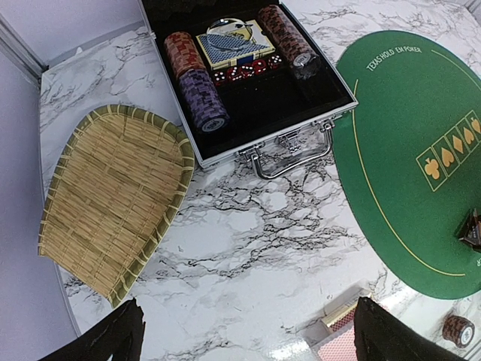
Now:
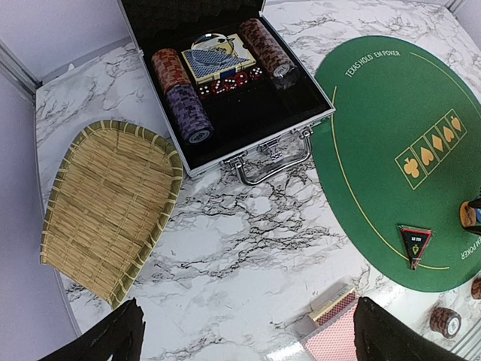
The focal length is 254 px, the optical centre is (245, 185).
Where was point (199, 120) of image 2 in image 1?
[214, 107]
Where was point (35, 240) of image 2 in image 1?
[34, 230]
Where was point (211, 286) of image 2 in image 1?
[220, 287]
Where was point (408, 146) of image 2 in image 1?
[429, 145]
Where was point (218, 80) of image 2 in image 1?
[234, 66]
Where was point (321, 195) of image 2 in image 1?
[340, 192]
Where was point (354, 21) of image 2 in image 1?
[375, 15]
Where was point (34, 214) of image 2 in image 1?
[33, 203]
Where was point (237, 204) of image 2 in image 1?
[252, 199]
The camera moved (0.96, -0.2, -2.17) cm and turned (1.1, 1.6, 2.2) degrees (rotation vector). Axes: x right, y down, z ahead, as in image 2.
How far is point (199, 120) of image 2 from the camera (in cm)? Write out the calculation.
Same point in image 1: (214, 107)
Lens distortion: small
Without the rotation = (214, 107) rotated by (-1.1, -1.6, -2.2) degrees = (204, 113)
Disparity in y = 113 - 120 = -7 px, too small to triangulate
Depth: about 28.3 cm
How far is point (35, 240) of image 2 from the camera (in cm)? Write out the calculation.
Same point in image 1: (34, 230)
Lens distortion: too large to triangulate
Depth: about 27.9 cm
